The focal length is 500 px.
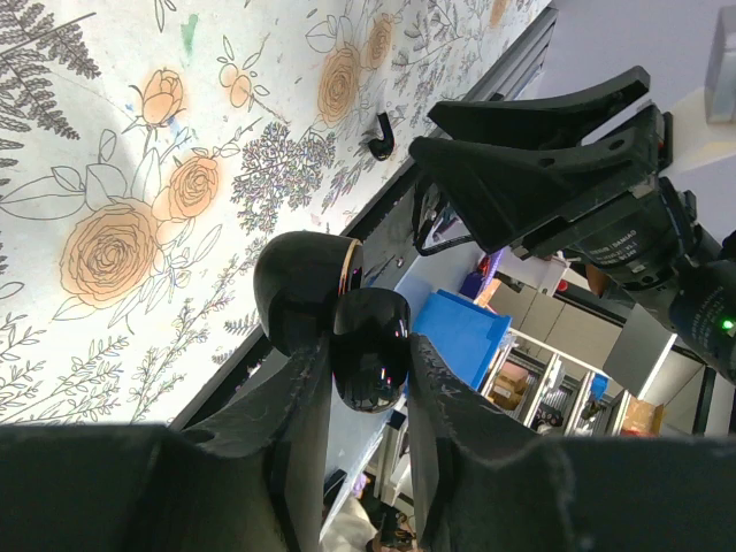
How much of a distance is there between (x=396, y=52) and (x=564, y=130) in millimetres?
112

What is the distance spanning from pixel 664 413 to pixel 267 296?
17.426 ft

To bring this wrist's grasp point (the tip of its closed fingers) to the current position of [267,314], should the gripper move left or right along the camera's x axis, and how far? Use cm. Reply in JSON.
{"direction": "left", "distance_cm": 2.9}

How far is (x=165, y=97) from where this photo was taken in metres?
0.168

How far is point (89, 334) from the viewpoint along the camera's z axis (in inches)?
7.18

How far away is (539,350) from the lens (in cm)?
438.8

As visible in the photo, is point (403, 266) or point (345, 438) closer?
point (403, 266)

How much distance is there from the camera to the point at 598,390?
417.7 cm

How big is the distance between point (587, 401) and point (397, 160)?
4.346 meters

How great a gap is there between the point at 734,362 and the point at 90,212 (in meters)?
0.273

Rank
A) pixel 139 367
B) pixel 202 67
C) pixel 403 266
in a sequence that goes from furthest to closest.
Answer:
pixel 403 266 → pixel 139 367 → pixel 202 67

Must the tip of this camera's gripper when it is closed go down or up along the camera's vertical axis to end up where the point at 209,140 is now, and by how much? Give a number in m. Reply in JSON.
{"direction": "up", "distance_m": 0.073}

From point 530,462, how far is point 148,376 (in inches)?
8.55

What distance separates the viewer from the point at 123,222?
0.572 ft

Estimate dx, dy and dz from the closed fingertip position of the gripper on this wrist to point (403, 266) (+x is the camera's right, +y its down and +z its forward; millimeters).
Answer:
(35, -30, 342)

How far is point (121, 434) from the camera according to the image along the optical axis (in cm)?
3.4

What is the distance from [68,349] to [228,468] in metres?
0.163

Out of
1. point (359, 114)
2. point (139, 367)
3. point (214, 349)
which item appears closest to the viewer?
point (139, 367)

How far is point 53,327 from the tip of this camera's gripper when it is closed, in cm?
10.8

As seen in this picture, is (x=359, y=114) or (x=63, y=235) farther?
(x=359, y=114)

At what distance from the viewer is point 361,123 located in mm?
302

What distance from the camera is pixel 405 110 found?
0.353 meters

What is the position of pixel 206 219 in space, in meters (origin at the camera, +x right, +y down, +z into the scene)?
(-0.069, -0.024, 0.213)

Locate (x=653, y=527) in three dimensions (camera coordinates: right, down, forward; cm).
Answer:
(1.8, 1.5, 3.0)

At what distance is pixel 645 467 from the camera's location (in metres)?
0.032

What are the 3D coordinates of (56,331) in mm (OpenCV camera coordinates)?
(-106, 19, 169)

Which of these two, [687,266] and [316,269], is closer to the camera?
[316,269]
